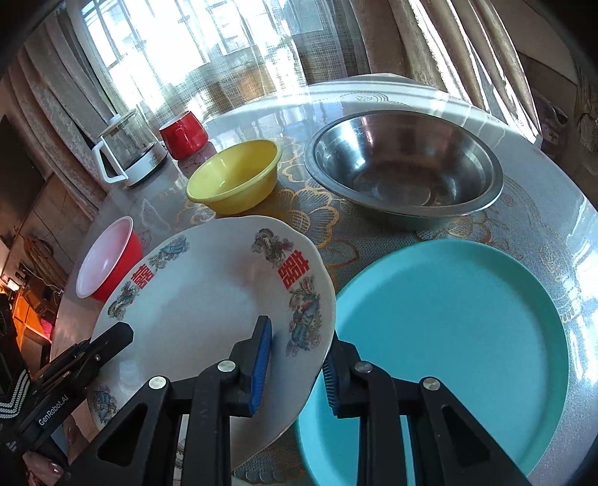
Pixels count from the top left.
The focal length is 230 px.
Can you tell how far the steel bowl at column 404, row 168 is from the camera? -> 20.2 cm
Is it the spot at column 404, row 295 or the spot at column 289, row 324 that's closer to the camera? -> The spot at column 289, row 324
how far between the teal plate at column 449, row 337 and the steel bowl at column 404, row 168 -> 16.7 cm
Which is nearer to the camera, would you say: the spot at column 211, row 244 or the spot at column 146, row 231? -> The spot at column 211, row 244
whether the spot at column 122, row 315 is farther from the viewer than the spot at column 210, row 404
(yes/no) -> Yes
